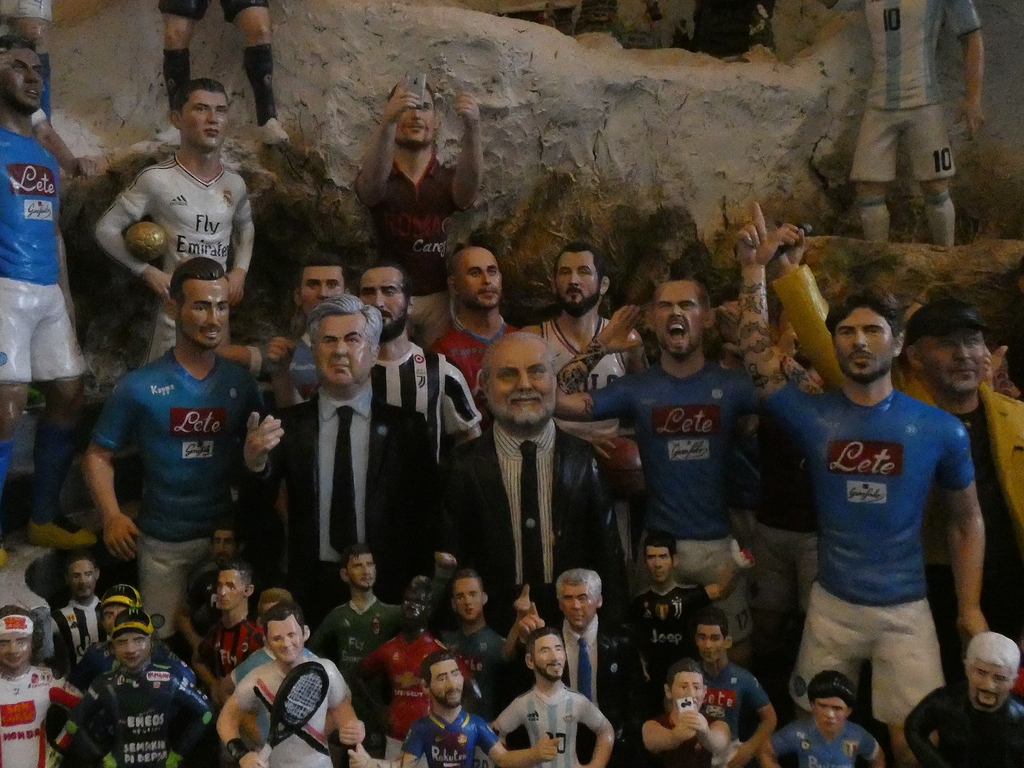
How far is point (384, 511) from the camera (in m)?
0.718
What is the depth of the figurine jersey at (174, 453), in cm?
83.0
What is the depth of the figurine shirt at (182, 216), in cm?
100.0
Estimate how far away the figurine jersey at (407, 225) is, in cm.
109.0
